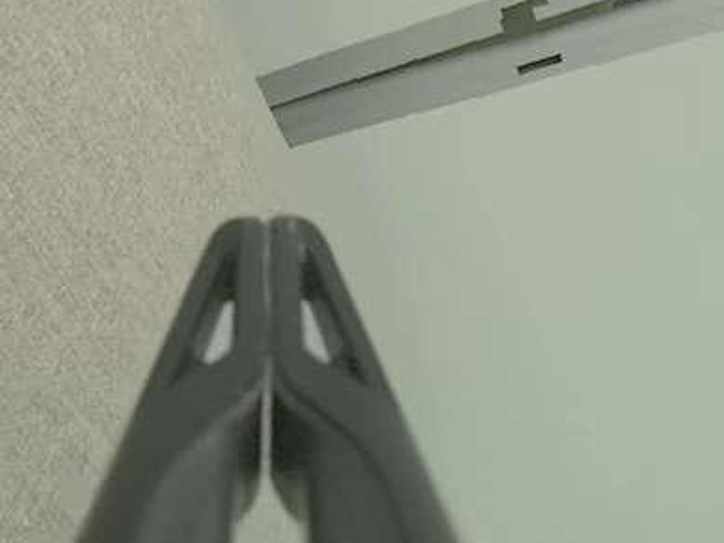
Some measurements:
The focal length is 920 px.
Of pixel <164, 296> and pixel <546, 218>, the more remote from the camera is pixel <546, 218>.
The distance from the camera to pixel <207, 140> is 14 in.
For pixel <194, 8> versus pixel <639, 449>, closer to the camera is pixel <194, 8>.
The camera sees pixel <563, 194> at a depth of 32 in.
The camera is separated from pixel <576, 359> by 36 in.
